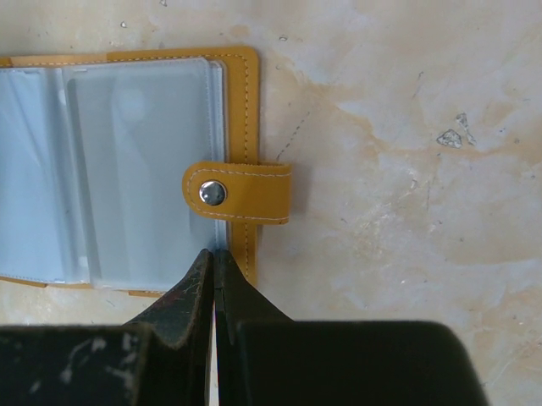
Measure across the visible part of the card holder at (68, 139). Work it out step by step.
Real size ≈ 10.0 cm
Edge pixels: (91, 56), (102, 285)
Size in pixels = √((102 - 91)² + (285 - 56)²) = 229 px
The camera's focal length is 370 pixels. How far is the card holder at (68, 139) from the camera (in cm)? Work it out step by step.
Depth = focal length × real size / size in pixels = 370 × 10.0 / 229 = 16.2 cm
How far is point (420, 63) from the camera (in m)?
0.122
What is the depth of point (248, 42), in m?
0.133
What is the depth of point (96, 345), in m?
0.033
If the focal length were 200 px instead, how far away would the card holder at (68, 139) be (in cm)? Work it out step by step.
Depth = focal length × real size / size in pixels = 200 × 10.0 / 229 = 8.7 cm
